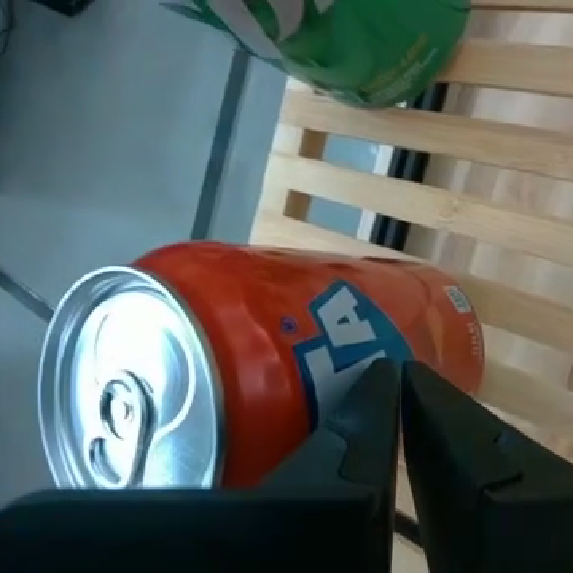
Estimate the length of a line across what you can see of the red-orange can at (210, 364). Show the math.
True size ≈ 12.3 cm
Endpoints: (39, 366), (482, 361)
Apparent size = √((482 − 39)² + (366 − 361)²) = 443 px
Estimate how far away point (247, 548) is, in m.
0.035
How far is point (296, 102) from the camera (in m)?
0.224
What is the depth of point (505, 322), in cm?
17.7
